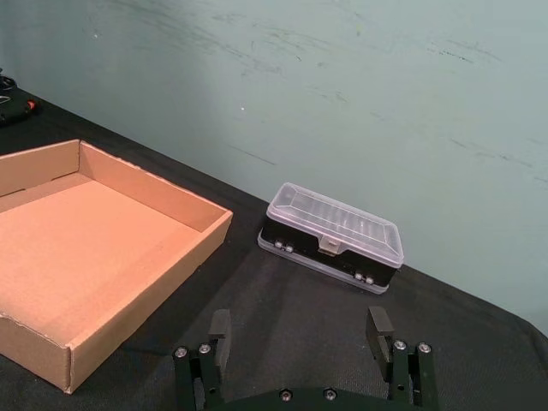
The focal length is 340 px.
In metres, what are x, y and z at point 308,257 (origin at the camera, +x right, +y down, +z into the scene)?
(0.039, 0.056, 0.372)

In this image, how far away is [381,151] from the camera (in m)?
0.66

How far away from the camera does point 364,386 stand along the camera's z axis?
266mm

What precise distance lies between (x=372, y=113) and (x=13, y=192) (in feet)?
1.86

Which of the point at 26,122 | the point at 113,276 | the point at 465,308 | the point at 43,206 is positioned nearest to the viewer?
the point at 113,276

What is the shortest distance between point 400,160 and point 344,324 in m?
0.43

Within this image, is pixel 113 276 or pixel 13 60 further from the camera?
pixel 13 60

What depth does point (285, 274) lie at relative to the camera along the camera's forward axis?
356 millimetres

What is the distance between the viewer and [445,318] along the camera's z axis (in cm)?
38.2

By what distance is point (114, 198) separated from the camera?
37.2 cm

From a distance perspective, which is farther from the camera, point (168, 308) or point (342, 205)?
point (342, 205)

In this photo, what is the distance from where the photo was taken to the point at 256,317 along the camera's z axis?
0.29 m

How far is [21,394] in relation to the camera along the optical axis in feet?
0.60

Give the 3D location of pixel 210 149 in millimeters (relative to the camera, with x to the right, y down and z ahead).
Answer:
(-148, -133, 790)

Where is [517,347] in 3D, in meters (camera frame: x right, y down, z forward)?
(0.277, 0.160, 0.379)

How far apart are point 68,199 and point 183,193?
4.56 inches

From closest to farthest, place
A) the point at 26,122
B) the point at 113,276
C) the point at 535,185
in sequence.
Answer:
the point at 113,276 < the point at 26,122 < the point at 535,185

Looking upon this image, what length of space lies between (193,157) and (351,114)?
386mm

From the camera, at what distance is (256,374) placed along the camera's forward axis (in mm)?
243

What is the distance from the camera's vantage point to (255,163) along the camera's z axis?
0.77m

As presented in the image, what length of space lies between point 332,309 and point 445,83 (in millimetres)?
469

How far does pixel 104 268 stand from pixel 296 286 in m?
0.18

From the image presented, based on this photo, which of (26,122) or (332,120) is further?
(332,120)
